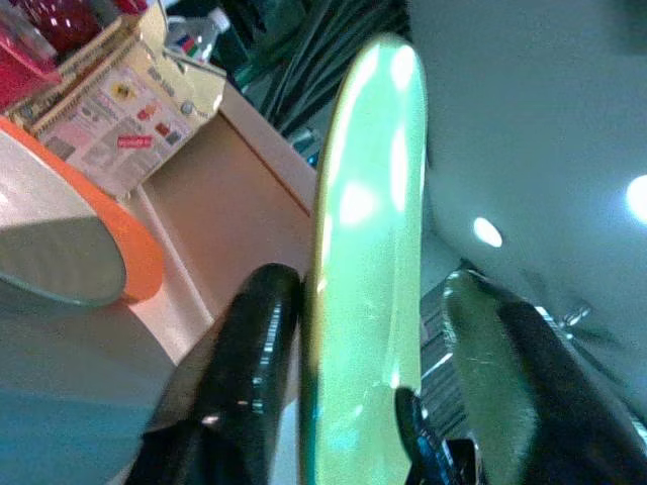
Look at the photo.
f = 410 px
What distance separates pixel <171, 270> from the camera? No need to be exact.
~19 in
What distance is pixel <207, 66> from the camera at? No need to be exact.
~20 in
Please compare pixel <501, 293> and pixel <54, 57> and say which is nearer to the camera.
pixel <501, 293>
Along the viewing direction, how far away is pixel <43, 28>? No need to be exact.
~17 in
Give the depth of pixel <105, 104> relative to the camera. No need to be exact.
~17 in
